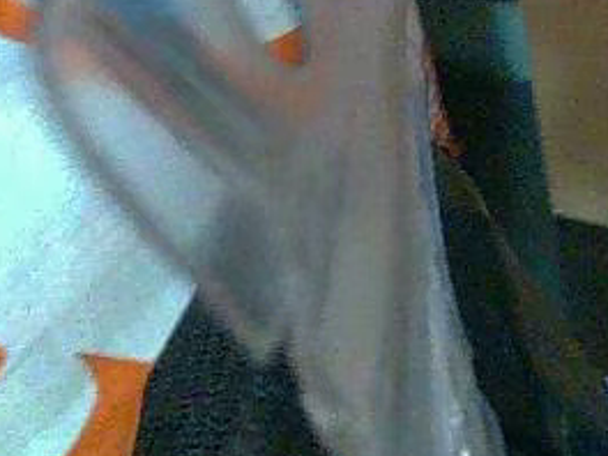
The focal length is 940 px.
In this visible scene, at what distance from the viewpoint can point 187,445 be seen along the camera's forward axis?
6.7 cm

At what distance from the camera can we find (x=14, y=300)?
0.22m

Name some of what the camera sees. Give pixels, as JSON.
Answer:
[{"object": "clear plastic tag", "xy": [312, 162]}]

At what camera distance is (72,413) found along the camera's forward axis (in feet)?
0.80

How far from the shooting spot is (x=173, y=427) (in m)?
0.07

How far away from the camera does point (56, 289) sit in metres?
0.23

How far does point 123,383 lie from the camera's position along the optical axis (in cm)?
25.3

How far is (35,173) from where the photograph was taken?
215 millimetres
